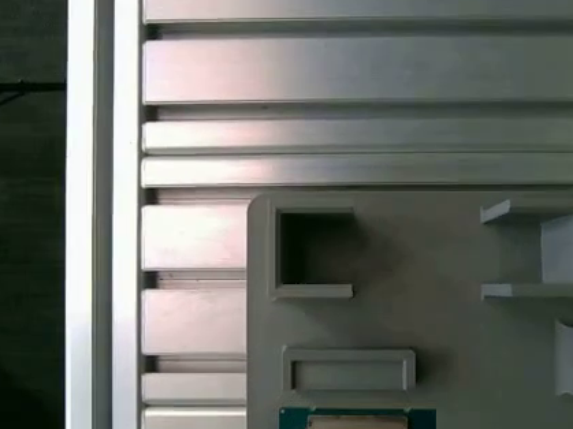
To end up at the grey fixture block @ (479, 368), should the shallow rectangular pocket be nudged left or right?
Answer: right
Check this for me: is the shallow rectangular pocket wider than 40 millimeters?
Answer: no
